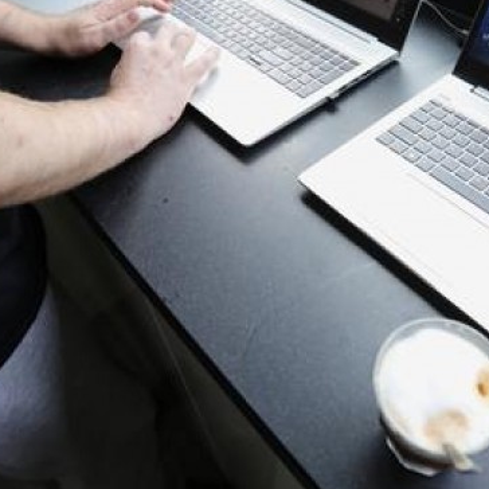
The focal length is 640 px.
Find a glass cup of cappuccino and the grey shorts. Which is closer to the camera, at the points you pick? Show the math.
Glass cup of cappuccino: pixel (442, 394), depth ≈ 39.5 cm
Grey shorts: pixel (65, 425), depth ≈ 66.8 cm
Depths: 39.5 < 66.8
Closer to the camera: glass cup of cappuccino
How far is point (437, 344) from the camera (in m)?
0.411
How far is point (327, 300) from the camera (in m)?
0.495
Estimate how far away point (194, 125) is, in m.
0.644
